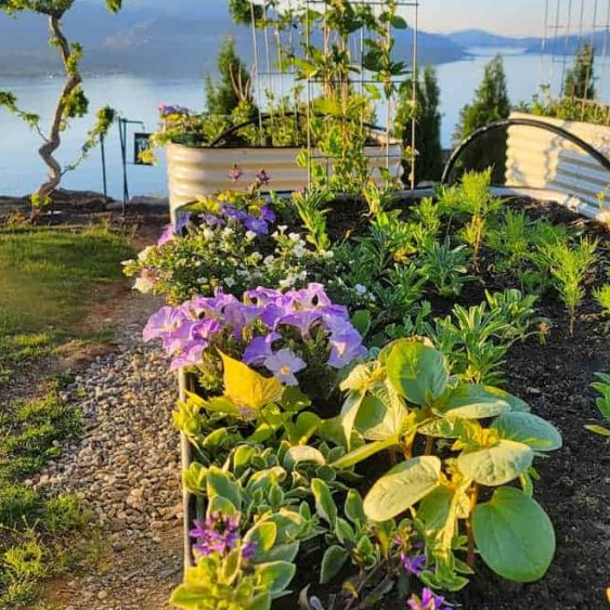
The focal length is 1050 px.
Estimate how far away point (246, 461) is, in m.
1.764
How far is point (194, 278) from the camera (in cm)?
242.0
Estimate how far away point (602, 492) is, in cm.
184.6
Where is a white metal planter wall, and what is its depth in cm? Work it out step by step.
Position in the image: (252, 159)
Endpoints: (168, 176), (401, 157)
Size in pixels = √((401 - 168)² + (176 - 157)²) = 234 px
Actual size ≈ 89.8 cm
Depth = focal length · actual size / size in pixels = 1050 · 89.8 / 234 = 402.9 cm
